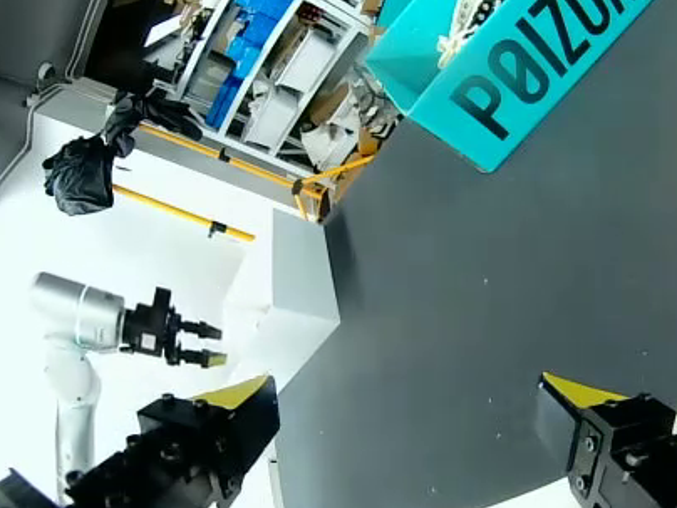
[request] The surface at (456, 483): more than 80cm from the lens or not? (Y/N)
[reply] N
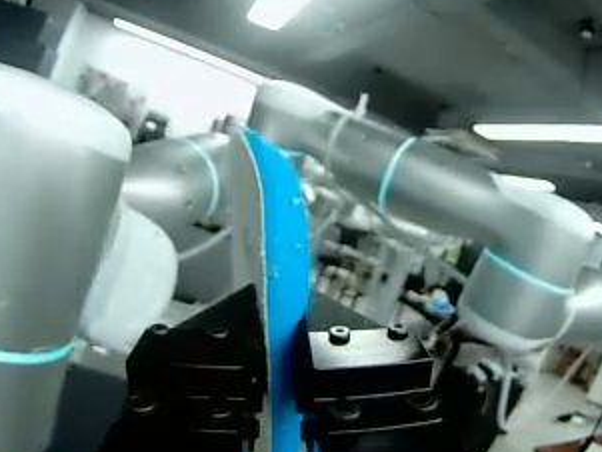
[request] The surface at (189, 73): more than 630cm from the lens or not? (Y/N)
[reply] N
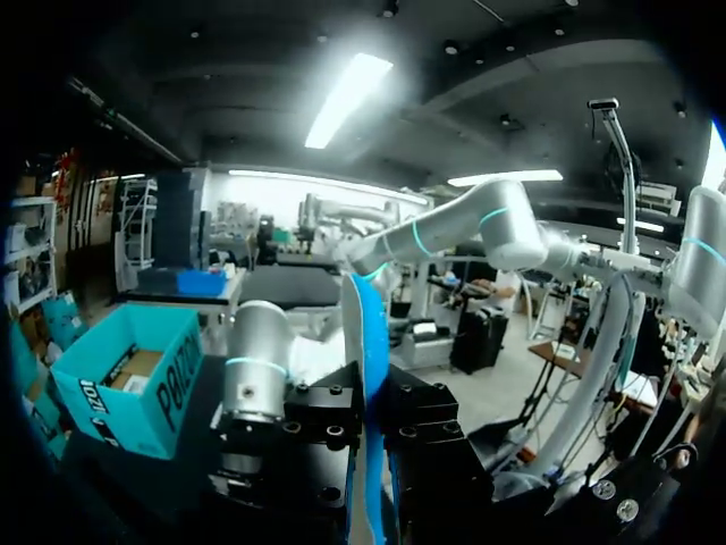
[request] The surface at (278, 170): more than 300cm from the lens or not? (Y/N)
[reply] Y
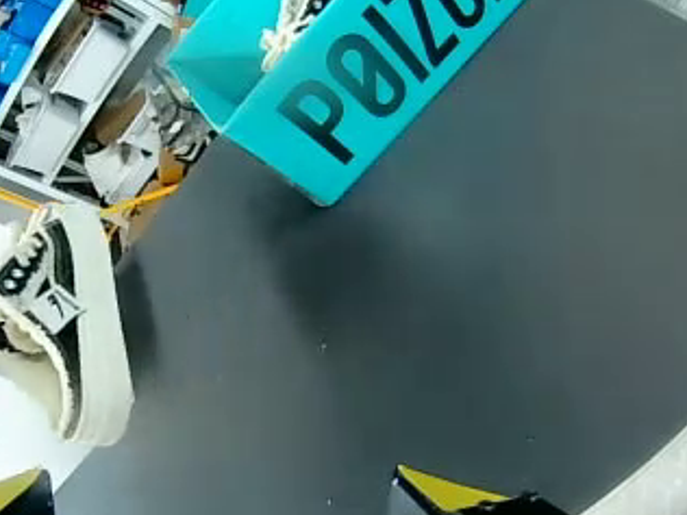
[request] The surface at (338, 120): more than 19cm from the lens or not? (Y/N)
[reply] Y
